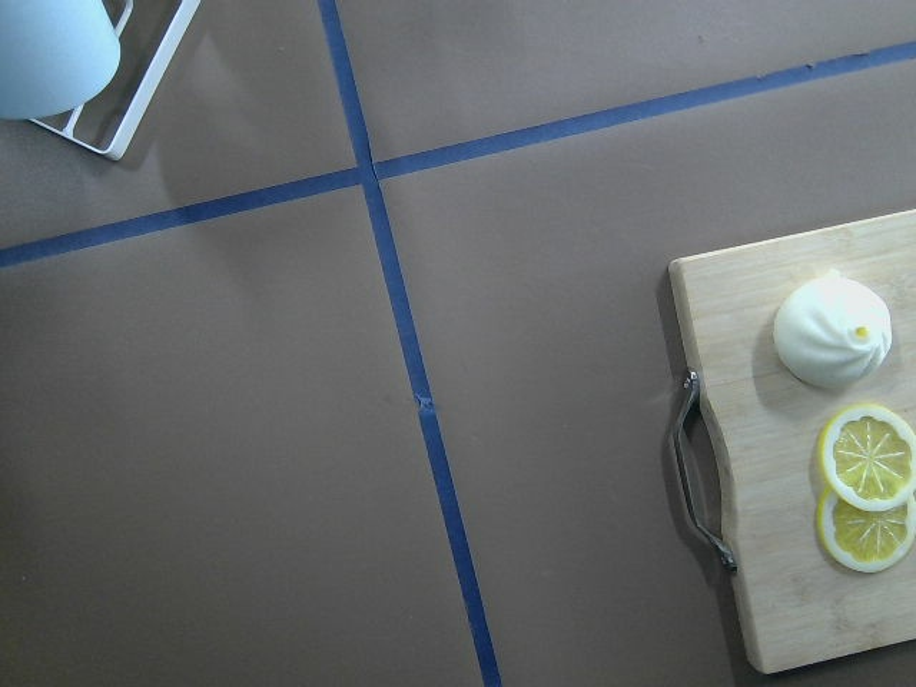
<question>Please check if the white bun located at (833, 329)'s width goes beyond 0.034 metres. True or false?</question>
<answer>true</answer>
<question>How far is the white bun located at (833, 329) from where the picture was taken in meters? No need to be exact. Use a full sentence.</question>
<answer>The distance from the camera to the white bun located at (833, 329) is 0.34 metres.</answer>
